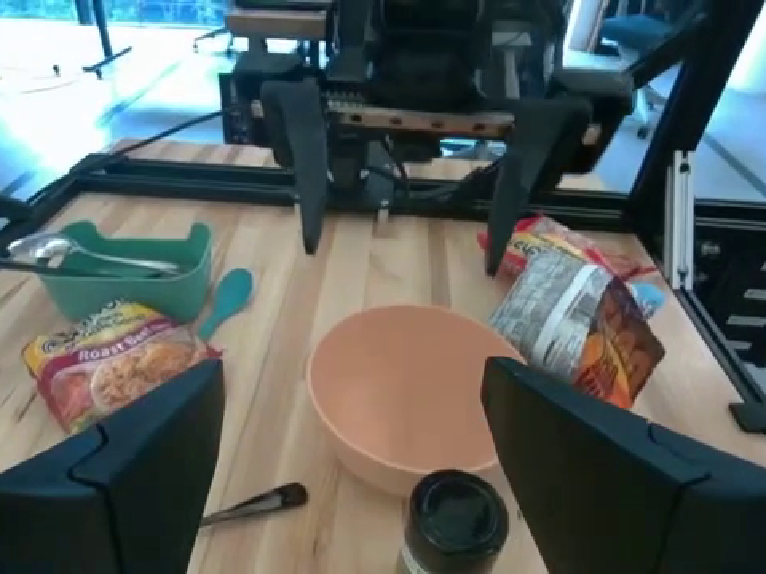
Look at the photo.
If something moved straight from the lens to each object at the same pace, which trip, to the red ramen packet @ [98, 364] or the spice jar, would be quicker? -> The spice jar.
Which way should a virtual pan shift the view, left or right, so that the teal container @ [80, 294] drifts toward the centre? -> Left.
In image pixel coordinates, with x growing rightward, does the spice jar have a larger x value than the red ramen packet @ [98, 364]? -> Yes.
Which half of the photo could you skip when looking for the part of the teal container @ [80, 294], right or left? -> Right.
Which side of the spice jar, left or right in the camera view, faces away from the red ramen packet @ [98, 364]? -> Right.
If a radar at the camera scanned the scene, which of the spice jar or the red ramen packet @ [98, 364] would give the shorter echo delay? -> The spice jar.
